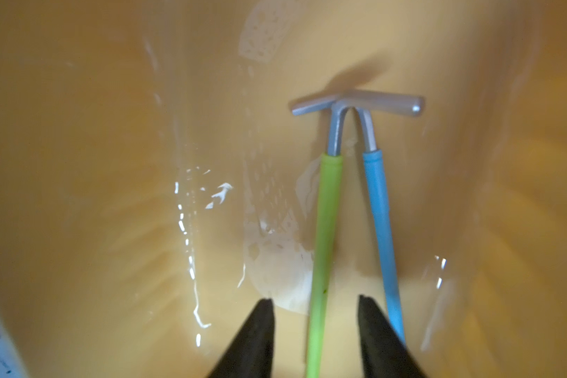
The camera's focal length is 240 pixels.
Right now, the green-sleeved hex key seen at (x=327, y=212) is 4 cm from the gripper tips.
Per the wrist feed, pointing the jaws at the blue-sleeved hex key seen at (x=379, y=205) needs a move up.
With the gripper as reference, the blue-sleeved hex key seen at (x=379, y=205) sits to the right.
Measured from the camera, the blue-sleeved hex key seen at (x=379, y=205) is 9 cm away.
